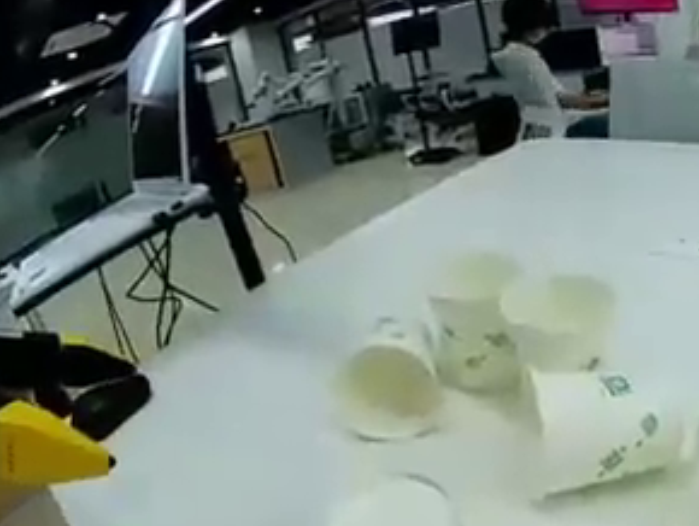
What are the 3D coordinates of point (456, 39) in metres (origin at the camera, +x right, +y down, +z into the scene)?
(1.033, -2.350, 4.836)

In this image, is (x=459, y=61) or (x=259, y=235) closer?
(x=259, y=235)

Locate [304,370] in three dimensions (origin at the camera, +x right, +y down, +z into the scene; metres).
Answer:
(-0.042, 0.097, 0.454)

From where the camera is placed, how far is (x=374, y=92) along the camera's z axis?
502.0cm

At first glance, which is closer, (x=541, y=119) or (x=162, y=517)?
(x=162, y=517)

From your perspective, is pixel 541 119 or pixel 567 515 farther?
pixel 541 119

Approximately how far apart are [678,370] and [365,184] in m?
3.80

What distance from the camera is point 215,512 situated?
1.020 ft

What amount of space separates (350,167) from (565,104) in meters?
2.99

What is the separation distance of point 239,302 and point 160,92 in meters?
0.30

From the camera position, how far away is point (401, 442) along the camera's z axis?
332 millimetres

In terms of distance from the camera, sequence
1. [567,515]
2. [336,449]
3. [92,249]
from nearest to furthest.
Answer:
1. [567,515]
2. [336,449]
3. [92,249]

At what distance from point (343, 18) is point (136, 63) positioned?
5.13m

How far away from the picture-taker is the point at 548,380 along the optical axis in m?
0.24

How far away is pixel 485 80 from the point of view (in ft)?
13.47

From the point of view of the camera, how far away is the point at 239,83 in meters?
5.33

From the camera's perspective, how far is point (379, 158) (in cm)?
493.9

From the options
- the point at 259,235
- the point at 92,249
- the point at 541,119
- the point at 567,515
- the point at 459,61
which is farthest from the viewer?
the point at 459,61

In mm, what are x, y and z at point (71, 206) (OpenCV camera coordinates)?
(-2964, -676, 4797)

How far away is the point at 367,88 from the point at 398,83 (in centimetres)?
41.0

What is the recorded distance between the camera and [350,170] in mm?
4700

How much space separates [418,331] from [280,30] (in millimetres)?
5922

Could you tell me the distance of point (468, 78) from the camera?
4.38 m
